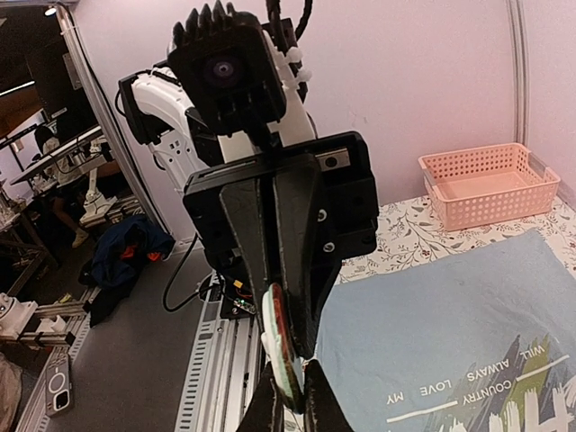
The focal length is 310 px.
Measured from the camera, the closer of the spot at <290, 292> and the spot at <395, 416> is the spot at <290, 292>.
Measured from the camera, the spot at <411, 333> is 0.421 meters away.
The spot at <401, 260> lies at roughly 0.555 meters from the camera.
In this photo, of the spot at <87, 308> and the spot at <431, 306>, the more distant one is the spot at <87, 308>.
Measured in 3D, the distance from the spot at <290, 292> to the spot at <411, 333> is 0.395 meters.
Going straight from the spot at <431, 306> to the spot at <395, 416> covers 0.193 meters.
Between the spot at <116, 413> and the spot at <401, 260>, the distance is 0.606 meters.
